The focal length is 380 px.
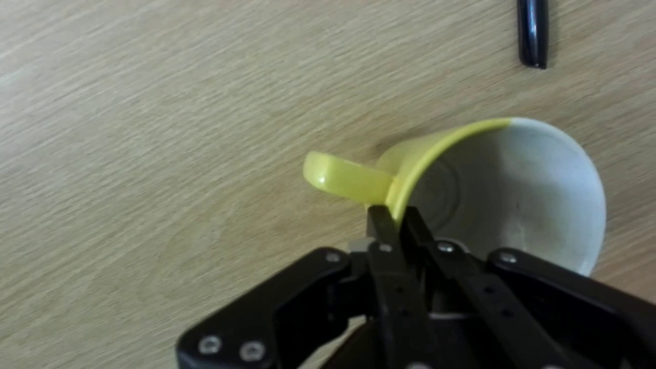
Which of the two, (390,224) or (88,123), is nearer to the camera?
(390,224)

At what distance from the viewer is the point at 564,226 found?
18.4cm

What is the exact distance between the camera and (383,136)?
0.821 feet

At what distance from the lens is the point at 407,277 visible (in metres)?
0.10

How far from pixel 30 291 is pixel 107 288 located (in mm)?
49

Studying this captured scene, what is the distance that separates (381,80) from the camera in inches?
9.60

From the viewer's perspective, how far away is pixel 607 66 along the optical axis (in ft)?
0.84

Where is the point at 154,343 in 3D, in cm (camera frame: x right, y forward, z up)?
(-12.2, 26.5, -11.1)

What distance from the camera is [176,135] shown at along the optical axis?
0.24m

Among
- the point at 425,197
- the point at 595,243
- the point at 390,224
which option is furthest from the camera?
the point at 425,197

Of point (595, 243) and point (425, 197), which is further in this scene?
point (425, 197)

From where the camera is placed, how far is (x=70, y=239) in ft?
0.81

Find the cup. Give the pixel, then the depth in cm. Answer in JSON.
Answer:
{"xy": [542, 179], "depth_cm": 18.8}

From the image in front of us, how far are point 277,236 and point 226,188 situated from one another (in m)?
0.05

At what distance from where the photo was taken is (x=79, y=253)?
0.25 meters

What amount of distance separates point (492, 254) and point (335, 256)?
2.01 inches

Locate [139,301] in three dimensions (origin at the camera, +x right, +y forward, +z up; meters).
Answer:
(-0.129, 0.258, -0.079)
